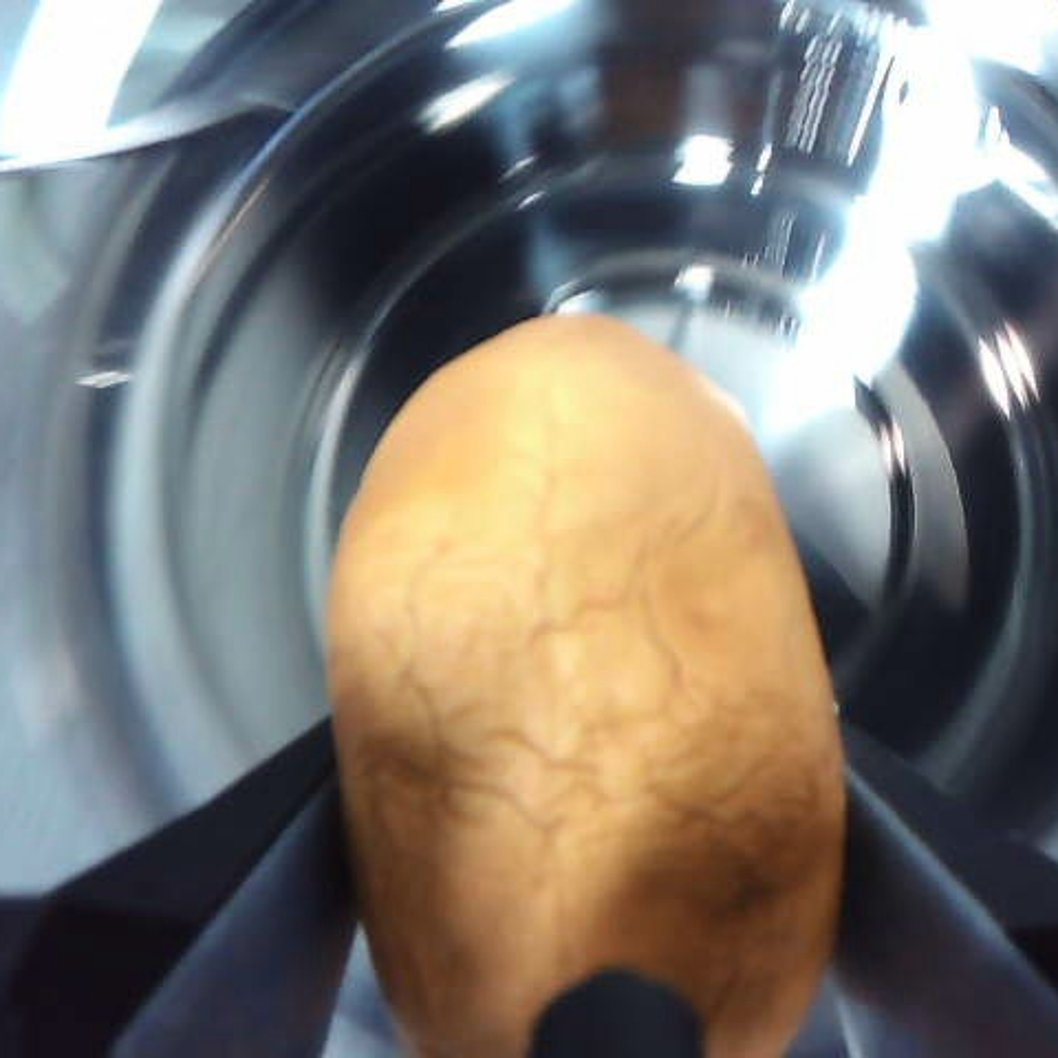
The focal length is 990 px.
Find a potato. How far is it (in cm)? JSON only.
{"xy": [585, 693], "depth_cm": 8.3}
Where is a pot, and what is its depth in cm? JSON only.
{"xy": [981, 441], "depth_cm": 26.2}
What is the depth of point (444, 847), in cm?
8.4
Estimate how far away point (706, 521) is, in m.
0.092
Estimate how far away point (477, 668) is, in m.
0.085
